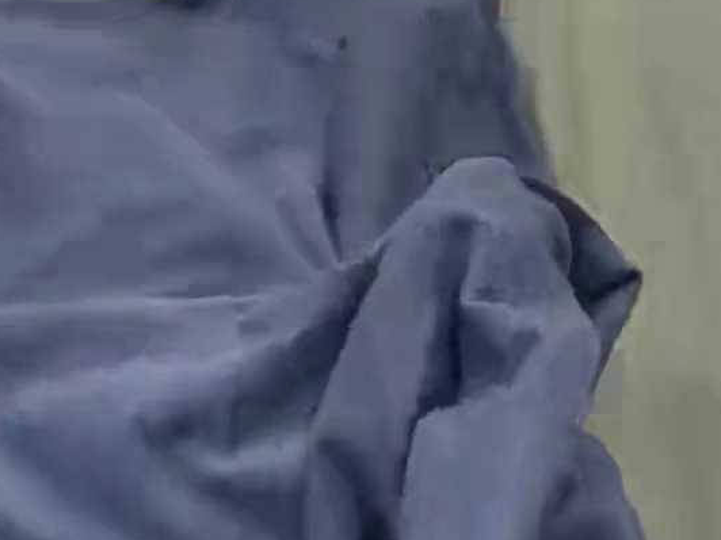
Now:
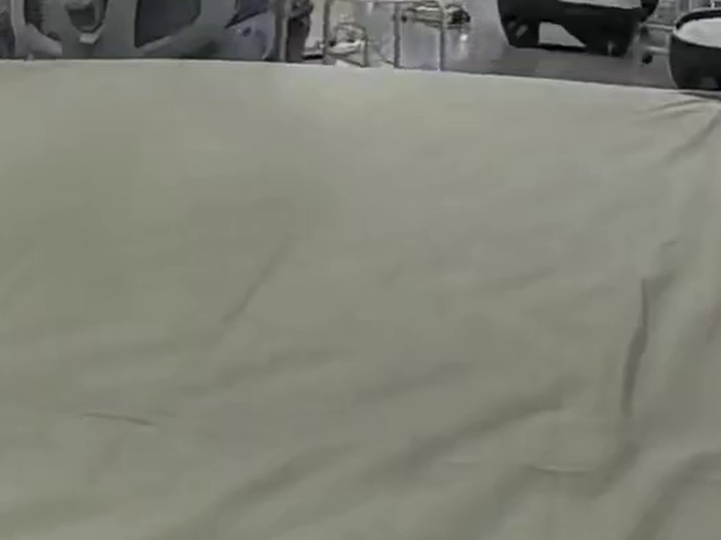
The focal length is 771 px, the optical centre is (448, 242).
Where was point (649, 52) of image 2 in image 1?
out of view
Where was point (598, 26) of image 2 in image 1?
out of view
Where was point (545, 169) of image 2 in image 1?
out of view
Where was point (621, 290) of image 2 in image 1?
out of view
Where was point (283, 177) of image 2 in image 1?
out of view
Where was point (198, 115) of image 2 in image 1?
out of view
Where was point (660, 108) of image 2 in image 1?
out of view
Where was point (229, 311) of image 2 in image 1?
out of view
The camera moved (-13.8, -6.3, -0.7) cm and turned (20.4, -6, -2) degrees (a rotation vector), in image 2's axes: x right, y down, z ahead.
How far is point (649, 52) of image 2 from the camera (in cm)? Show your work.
Match in image 1: out of view, so can't triangulate
Depth by eye: about 366.2 cm
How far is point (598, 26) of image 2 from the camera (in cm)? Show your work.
Match in image 1: out of view, so can't triangulate
Depth by eye: about 361.9 cm
